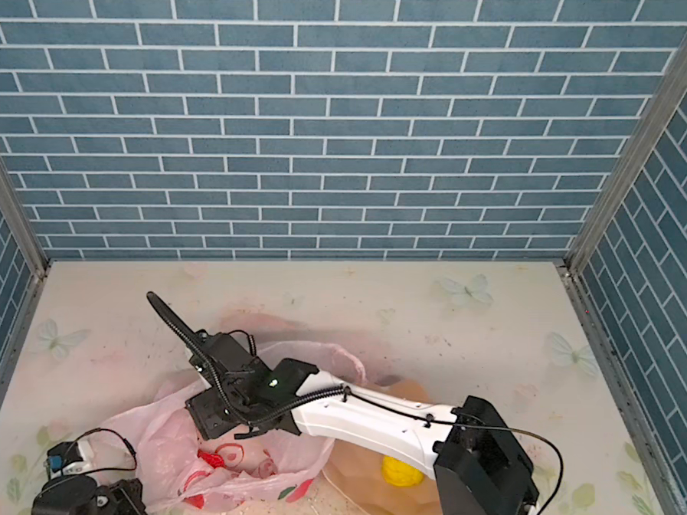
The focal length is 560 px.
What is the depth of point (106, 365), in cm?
107.1
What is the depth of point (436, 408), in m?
0.569
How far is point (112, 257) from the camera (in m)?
1.276
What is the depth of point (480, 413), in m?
0.557
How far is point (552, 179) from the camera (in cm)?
112.0
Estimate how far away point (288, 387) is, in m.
0.663
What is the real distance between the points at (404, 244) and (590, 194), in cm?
37.9
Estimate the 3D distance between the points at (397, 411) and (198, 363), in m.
0.253
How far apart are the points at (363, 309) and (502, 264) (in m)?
0.347
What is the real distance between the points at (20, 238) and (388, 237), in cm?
78.6
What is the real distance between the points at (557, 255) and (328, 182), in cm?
57.4
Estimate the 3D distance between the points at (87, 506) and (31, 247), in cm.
77.3
